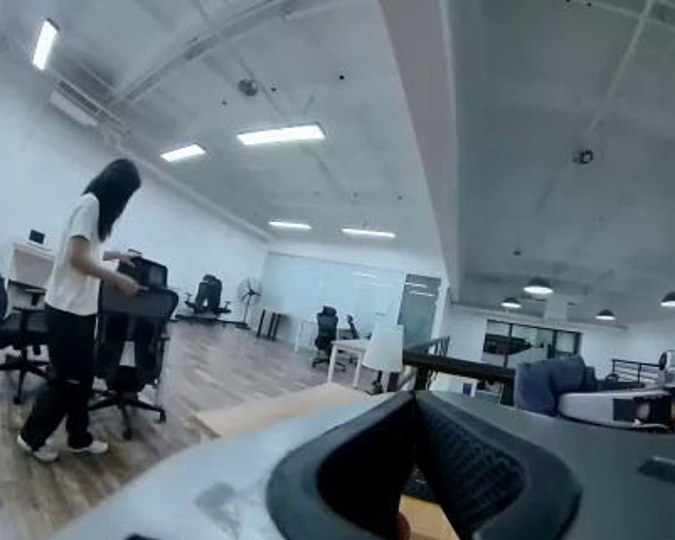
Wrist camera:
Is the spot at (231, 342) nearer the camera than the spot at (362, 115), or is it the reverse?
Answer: the spot at (362, 115)
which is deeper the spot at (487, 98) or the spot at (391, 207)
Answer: the spot at (391, 207)
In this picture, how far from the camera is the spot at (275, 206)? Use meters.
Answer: 6.7 metres
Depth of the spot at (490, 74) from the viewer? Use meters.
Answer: 1.7 metres
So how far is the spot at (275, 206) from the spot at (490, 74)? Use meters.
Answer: 5.8 metres
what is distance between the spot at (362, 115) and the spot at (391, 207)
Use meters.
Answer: 2.6 metres
